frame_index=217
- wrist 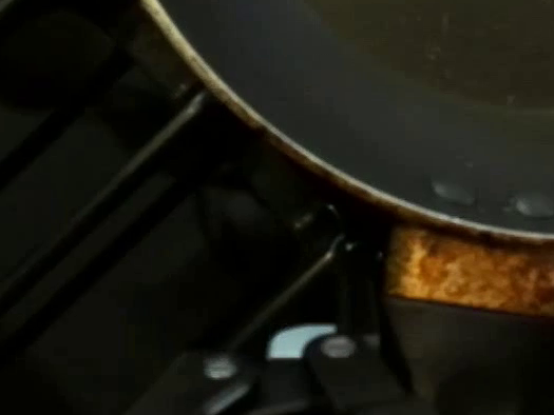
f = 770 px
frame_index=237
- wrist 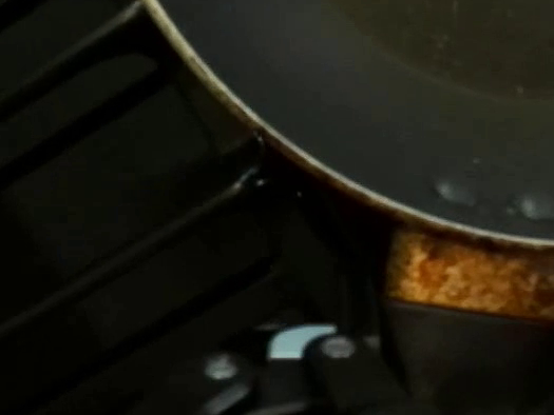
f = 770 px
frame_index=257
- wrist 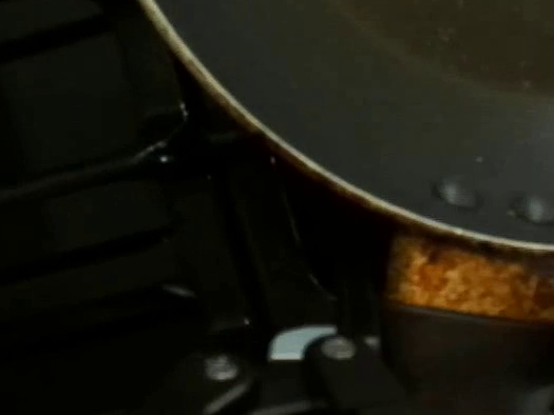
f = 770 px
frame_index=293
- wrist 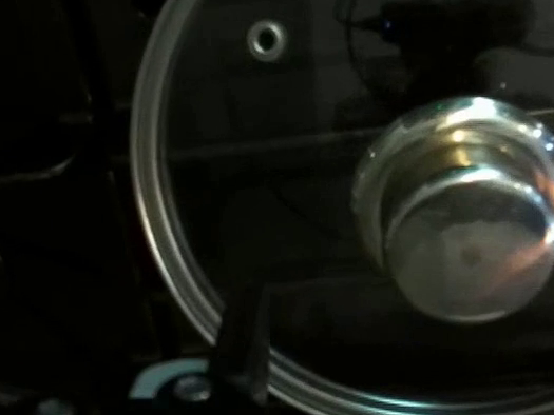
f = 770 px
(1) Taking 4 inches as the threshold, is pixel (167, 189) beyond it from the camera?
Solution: yes
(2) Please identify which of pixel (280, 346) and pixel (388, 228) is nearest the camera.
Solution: pixel (388, 228)
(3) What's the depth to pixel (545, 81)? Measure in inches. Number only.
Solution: 9.1
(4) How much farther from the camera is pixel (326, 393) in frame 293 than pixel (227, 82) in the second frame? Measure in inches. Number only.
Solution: 4.7
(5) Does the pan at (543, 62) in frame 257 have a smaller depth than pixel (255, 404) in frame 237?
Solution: no
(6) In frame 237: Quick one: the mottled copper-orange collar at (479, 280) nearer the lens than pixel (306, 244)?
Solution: yes
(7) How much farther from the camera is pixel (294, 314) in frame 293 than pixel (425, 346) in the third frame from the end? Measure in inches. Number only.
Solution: 4.5
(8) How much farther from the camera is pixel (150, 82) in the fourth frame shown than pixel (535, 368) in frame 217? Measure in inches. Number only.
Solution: 3.2
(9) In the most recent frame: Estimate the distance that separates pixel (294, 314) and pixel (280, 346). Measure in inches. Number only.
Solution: 0.6
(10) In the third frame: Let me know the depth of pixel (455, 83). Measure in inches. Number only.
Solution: 7.1
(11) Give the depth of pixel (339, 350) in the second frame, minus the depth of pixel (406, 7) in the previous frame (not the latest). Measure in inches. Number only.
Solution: -2.2
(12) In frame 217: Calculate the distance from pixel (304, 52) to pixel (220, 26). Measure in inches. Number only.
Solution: 0.9
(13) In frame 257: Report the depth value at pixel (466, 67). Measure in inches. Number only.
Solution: 7.1
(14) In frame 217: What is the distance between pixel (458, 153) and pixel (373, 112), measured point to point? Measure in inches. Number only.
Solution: 0.8
